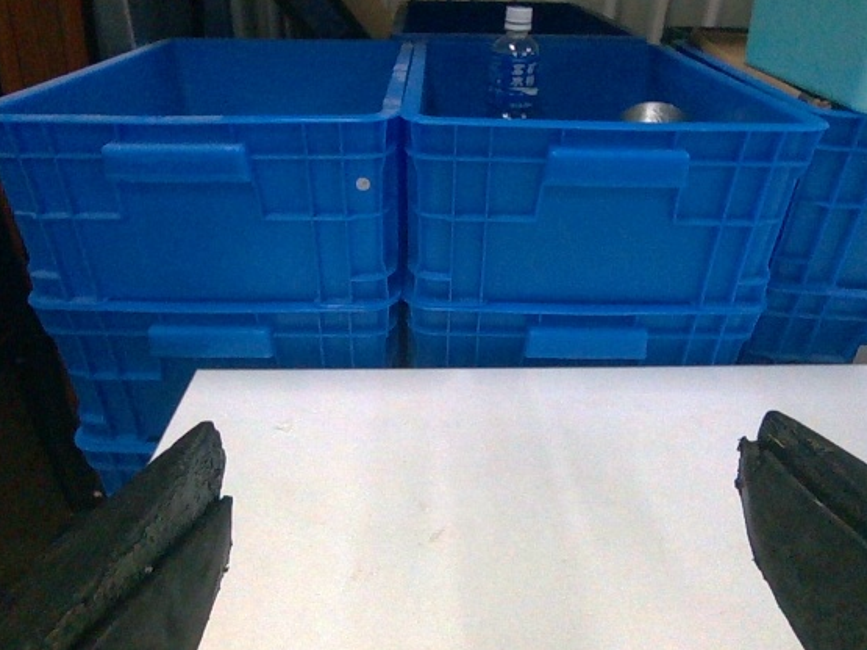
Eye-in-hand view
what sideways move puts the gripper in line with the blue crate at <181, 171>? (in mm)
186 mm to the left
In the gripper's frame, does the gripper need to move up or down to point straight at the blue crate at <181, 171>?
down
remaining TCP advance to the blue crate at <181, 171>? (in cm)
36.0 cm
